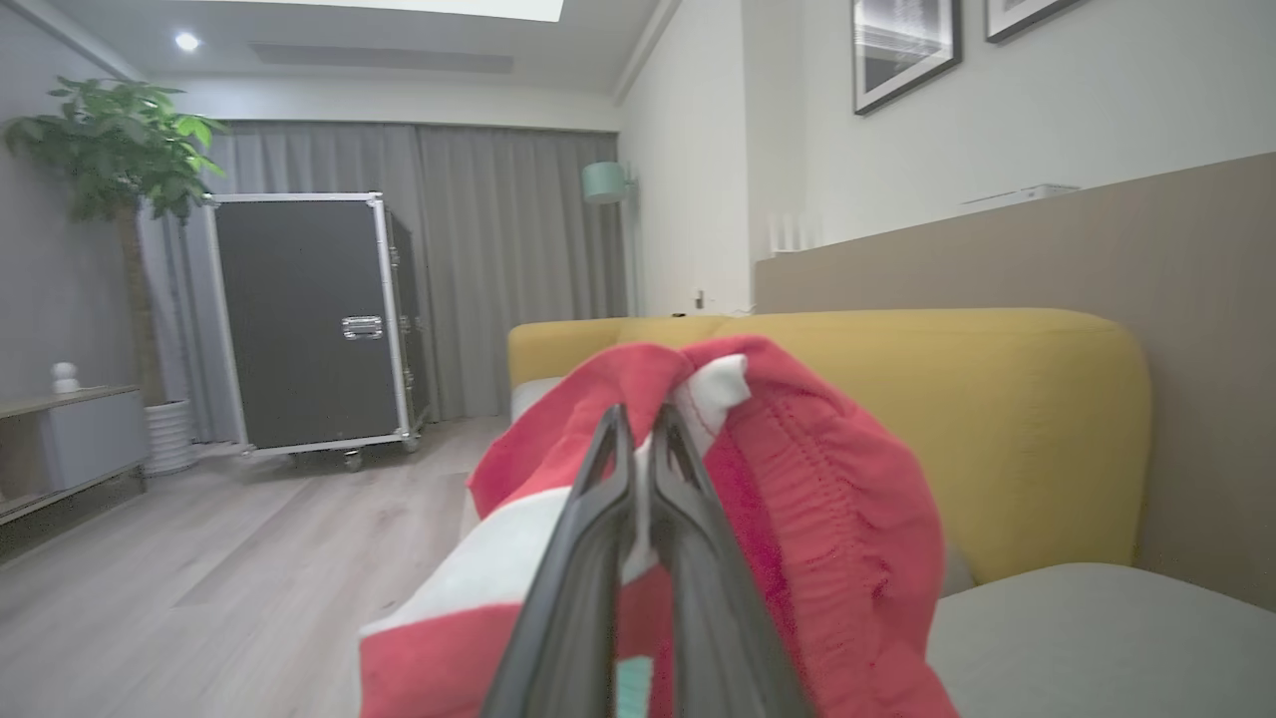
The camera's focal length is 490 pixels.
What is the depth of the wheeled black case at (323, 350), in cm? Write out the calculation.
Actual span ≈ 115.8 cm
Edge pixels: (306, 194), (334, 449)
Apparent span = √((334 - 306)² + (449 - 194)²) = 257 px
Distance from the camera = focal length · actual span / apparent span = 490 · 115.8 / 257 = 220.8 cm
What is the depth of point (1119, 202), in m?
0.785
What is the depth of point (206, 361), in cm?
294.2
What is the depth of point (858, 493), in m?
0.107
